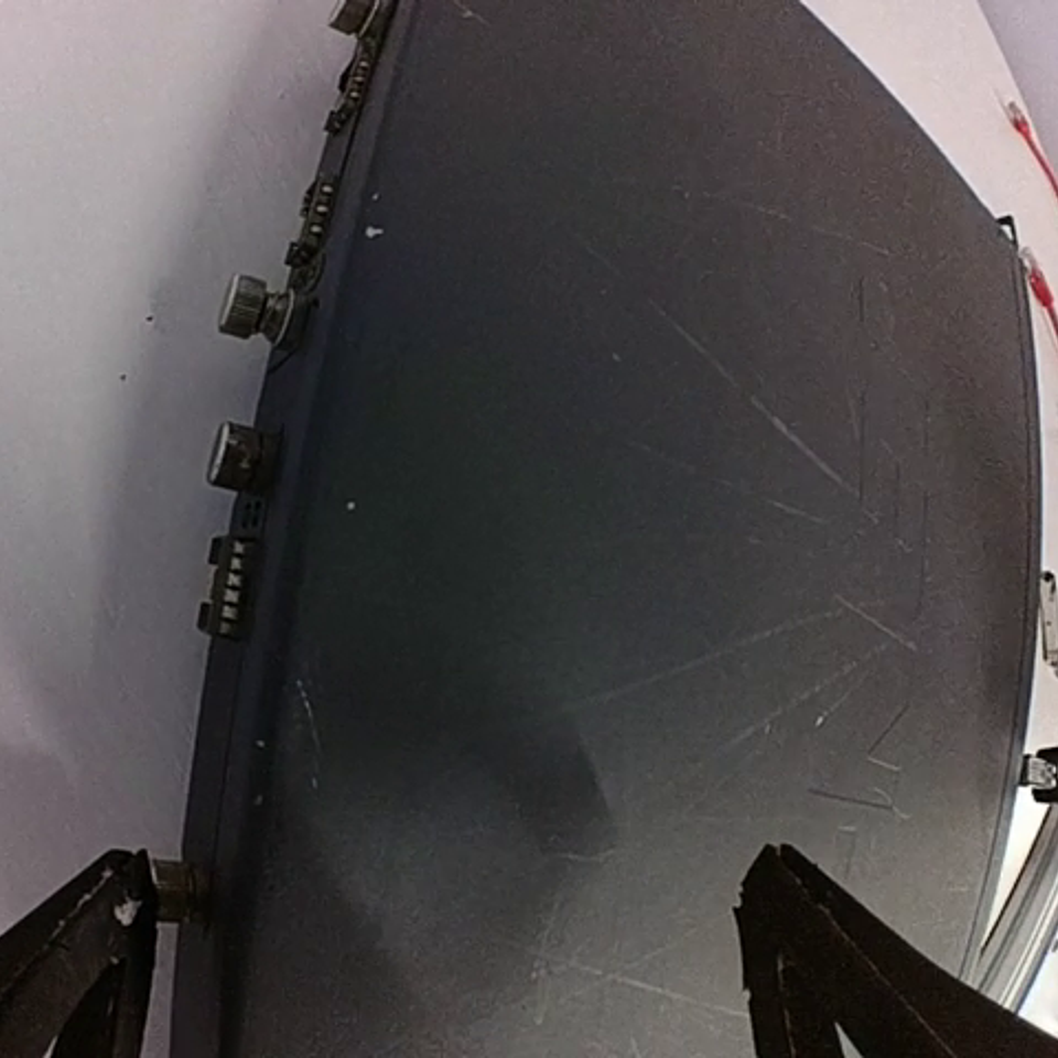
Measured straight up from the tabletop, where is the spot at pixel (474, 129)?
Roughly 43 millimetres.
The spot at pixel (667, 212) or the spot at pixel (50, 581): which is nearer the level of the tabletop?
The spot at pixel (50, 581).
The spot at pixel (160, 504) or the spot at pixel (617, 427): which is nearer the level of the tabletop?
The spot at pixel (160, 504).
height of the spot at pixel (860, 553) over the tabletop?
Roughly 43 millimetres.
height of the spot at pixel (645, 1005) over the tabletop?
Roughly 43 millimetres.
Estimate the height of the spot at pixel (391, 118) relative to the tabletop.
Roughly 43 millimetres.
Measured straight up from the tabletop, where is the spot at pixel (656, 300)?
Roughly 44 millimetres.
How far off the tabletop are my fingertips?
Roughly 48 millimetres.
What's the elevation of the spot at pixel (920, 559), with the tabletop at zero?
Roughly 43 millimetres.
